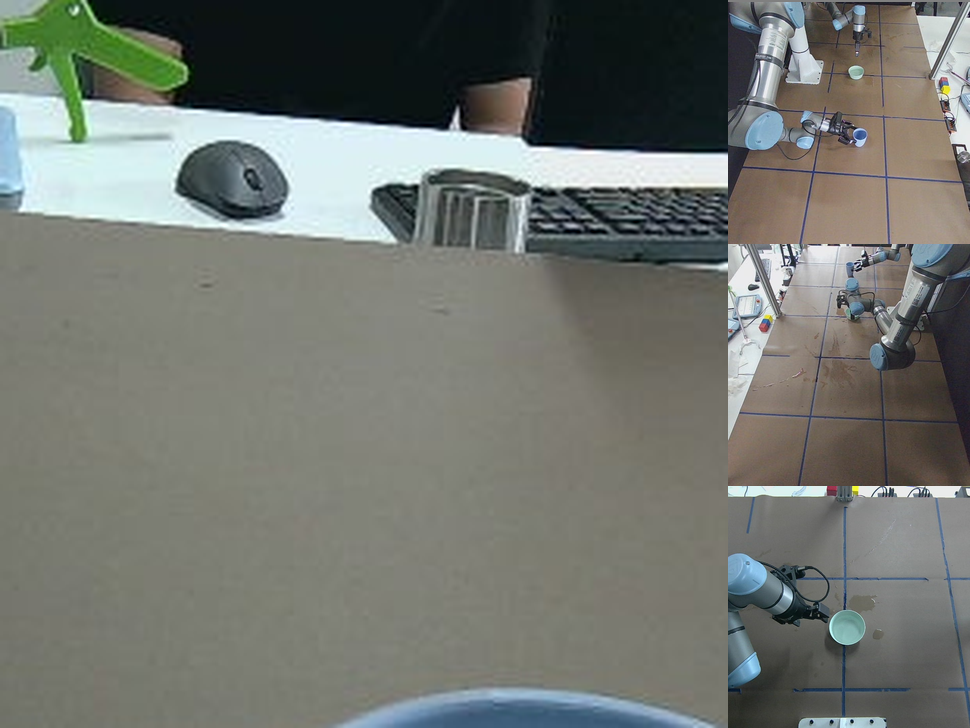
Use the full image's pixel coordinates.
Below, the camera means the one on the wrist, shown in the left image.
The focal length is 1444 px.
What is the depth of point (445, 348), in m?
0.572
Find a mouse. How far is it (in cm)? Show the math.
Pixel: (225, 180)
Endpoints: (176, 181), (285, 181)
Size in the image = 285 - 176 = 109 px
Physical size: about 8.5 cm
Distance = focal length * physical size / size in the image = 1444 * 8.5 / 109 = 112.6 cm
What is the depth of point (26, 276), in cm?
60.2
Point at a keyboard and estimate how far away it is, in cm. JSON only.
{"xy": [678, 225], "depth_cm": 106.8}
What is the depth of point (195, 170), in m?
1.080
